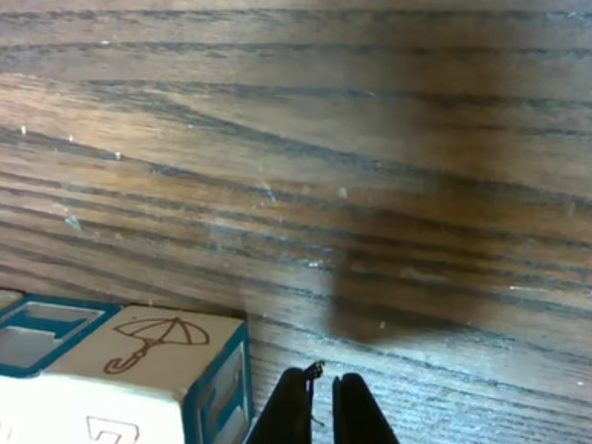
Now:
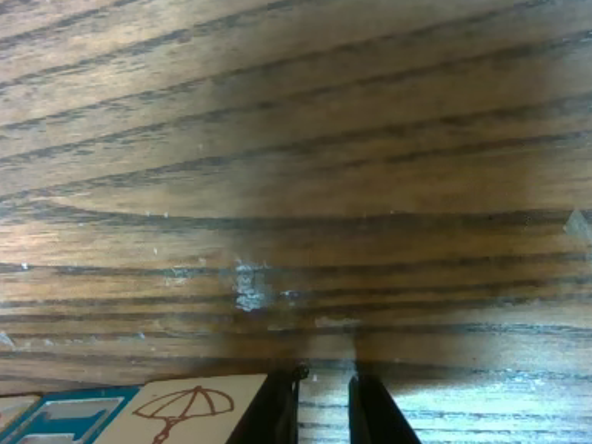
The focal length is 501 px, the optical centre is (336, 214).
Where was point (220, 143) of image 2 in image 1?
[361, 78]
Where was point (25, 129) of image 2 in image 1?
[161, 19]
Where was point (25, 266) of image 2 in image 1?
[118, 156]
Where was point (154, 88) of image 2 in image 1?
[310, 8]
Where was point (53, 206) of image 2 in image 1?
[166, 102]
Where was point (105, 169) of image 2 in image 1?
[233, 77]
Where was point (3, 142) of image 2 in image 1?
[134, 26]
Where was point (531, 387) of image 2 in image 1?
[588, 374]
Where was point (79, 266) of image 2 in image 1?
[175, 167]
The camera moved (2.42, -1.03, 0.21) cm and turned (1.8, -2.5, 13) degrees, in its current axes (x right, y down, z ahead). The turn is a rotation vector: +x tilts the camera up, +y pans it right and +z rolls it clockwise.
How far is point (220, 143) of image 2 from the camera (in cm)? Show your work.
Same point in image 1: (361, 78)
Lens distortion: small
Without the rotation = (361, 78) rotated by (-1.8, 2.5, -13) degrees = (353, 90)
Parallax in x = 353 - 220 = 133 px
Pixels from centre = 353 - 336 = 17 px
Depth = (focal length * move right - pixels from centre * move ahead) / parallax = (501 * 2.42 - 17 * 0.21) / 133 = (1212.42 - 3.57) / 133 = 1208.85 / 133 = 9.1 cm
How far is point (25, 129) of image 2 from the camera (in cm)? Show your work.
Same point in image 1: (161, 19)
Lens distortion: small
Without the rotation = (161, 19) rotated by (-1.8, 2.5, -13) degrees = (150, 80)
Parallax in x = 150 - 25 = 125 px
Pixels from centre = 150 - 336 = -186 px
Depth = (focal length * move right - pixels from centre * move ahead) / parallax = (501 * 2.42 - (-186) * 0.21) / 125 = (1212.42 - (-39.06)) / 125 = 1251.48 / 125 = 10.0 cm
